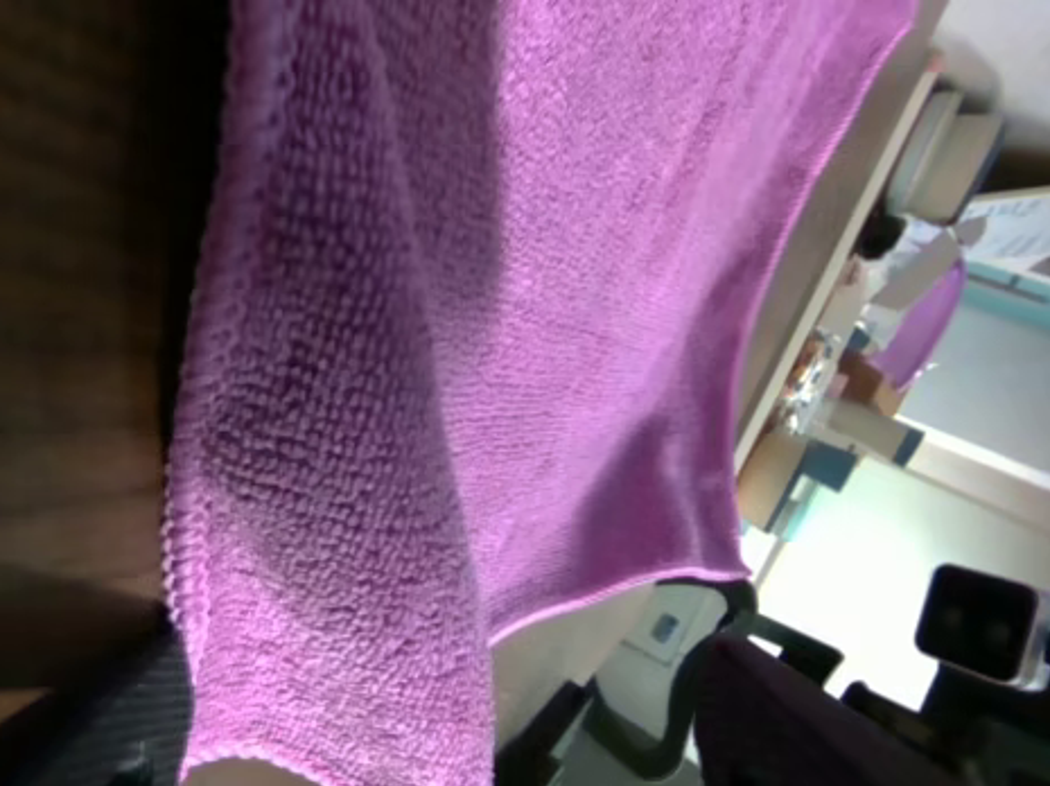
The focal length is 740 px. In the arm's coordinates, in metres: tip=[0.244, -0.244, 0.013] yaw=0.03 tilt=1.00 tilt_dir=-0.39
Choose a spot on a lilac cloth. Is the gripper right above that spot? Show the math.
Lilac cloth: at (520, 170)
Going straight down, the gripper lands at: (379, 635)
Error right in the picture ≈ 0.061 m
Error up in the picture ≈ 0.035 m
Picture right, in the arm's axes = (cos(yaw), sin(yaw)) = (cos(0.03), sin(0.03)) = (1.000, 0.030)
Picture up, in the arm's axes = (-sin(yaw), cos(yaw)) = (-0.030, 1.000)
Move = error right × picture right + error up × picture up = 0.061 × (1.000, 0.030) + 0.035 × (-0.030, 1.000) = (0.060, 0.037) m
New position = tip + move = (0.244, -0.244) + (0.060, 0.037) = (0.304, -0.207) m
Length of the move = √(0.060² + 0.037²) = 0.070 m
Lined up (within 0.02 m)? 0.070 ≥ 0.02, so no
